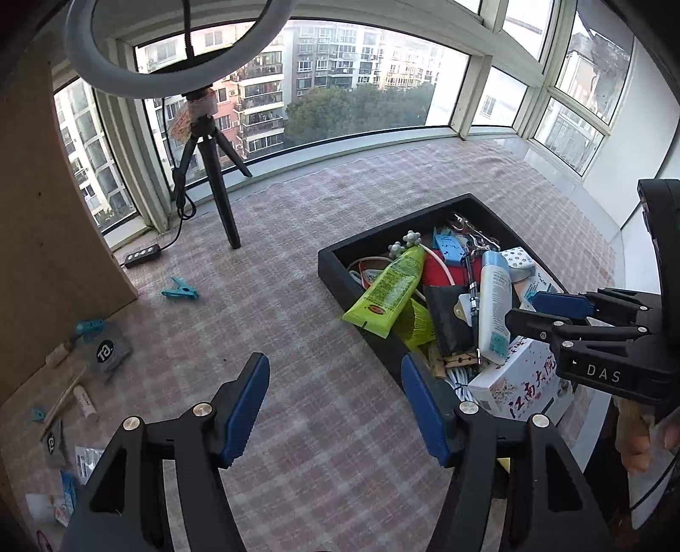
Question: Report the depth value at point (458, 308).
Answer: 0.263 metres

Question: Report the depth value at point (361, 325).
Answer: 0.236 metres

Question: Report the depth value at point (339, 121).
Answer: 0.494 metres

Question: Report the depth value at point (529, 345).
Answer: 0.207 metres

